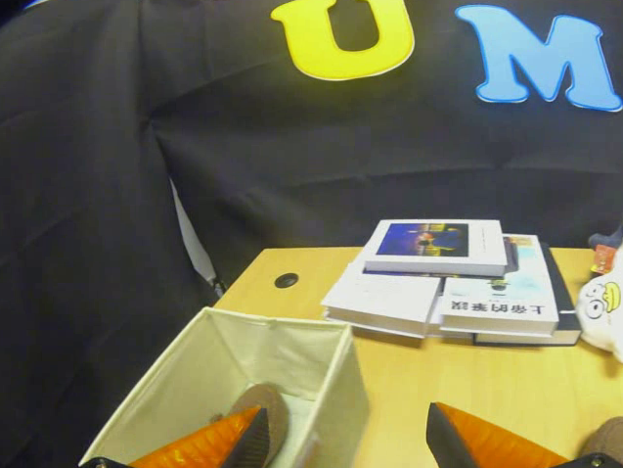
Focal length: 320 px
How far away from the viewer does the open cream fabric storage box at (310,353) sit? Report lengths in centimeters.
~31.4 cm

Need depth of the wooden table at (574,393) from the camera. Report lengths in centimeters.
~25.0 cm

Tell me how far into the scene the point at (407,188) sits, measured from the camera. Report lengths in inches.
~28.5 in

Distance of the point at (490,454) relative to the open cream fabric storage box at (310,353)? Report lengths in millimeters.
~258 mm

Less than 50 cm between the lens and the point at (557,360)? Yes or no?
Yes

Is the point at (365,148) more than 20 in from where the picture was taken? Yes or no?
Yes

